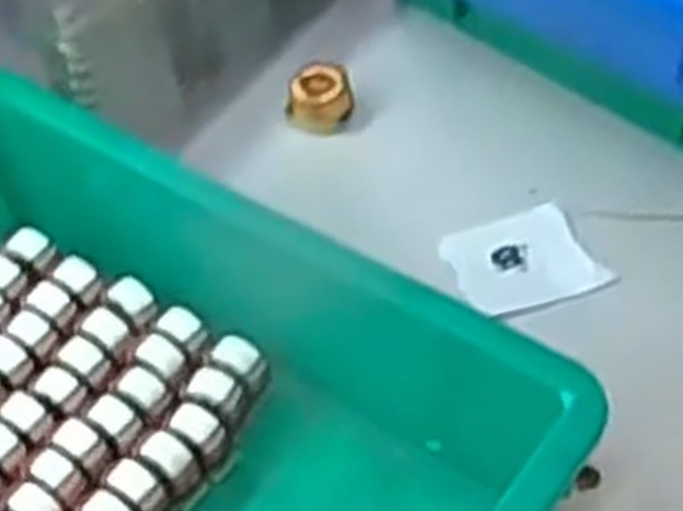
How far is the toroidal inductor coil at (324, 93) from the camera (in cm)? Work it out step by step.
Opposite edges: (320, 61), (320, 134)
Actual size ≈ 3.3 cm
Size in the image = 134 - 61 = 73 px
Focal length ≈ 1270 px
Distance from the camera = focal length · actual size / size in the image = 1270 · 3.3 / 73 = 57.4 cm
